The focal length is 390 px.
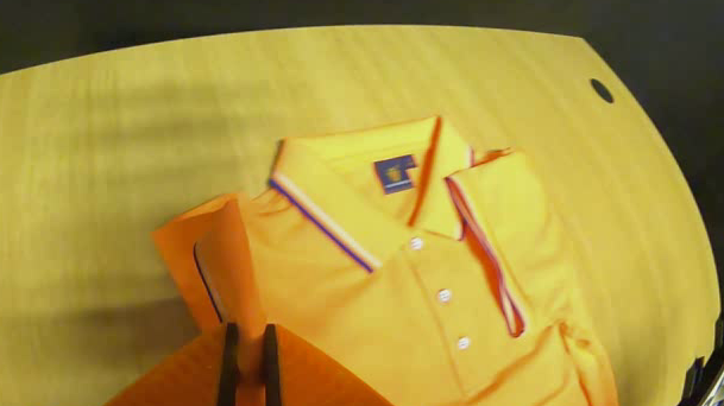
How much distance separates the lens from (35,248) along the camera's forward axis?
0.197m

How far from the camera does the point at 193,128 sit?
28.5 cm

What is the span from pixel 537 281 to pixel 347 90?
0.893ft

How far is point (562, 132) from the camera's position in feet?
1.487

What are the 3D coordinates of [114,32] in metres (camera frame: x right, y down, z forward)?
(-0.219, -0.181, 0.261)

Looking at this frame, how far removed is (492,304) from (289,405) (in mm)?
249

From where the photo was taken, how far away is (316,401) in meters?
0.090

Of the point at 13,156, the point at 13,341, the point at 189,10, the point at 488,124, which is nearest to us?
the point at 13,341

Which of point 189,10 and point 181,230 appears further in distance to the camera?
point 189,10

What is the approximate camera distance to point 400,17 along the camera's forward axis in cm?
39.8

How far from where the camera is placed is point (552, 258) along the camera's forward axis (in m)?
0.327

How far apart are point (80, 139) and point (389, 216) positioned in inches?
10.41

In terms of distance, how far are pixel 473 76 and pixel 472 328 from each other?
0.327 meters

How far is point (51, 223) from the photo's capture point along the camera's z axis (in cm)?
21.0

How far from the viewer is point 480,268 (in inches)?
12.14

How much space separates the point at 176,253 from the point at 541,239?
31.3 cm

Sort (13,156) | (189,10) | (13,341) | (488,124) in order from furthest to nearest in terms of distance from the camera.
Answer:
1. (488,124)
2. (189,10)
3. (13,156)
4. (13,341)

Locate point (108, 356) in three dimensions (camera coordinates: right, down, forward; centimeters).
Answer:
(-15.6, 12.3, 19.1)

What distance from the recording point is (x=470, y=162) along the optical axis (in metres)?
0.346

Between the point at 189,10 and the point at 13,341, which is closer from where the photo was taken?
the point at 13,341

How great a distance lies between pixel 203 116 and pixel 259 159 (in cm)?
6.7

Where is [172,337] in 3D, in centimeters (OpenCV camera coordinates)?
(-11.7, 10.5, 21.4)

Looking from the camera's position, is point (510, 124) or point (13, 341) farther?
point (510, 124)
